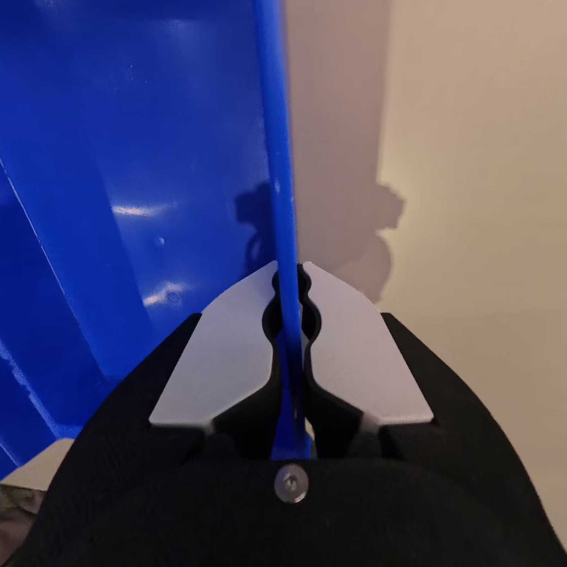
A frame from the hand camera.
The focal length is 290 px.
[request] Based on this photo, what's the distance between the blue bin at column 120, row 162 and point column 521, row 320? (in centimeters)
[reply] Around 27 cm, point to point.
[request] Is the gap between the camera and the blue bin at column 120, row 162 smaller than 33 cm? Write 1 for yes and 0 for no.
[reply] 1
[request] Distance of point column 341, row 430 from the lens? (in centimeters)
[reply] Approximately 7 cm.
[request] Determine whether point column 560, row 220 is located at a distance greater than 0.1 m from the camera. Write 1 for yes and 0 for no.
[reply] 1
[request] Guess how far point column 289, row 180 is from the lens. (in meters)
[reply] About 0.08 m from the camera.
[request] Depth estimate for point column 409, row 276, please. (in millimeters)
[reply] Point column 409, row 276 sits about 178 mm away.
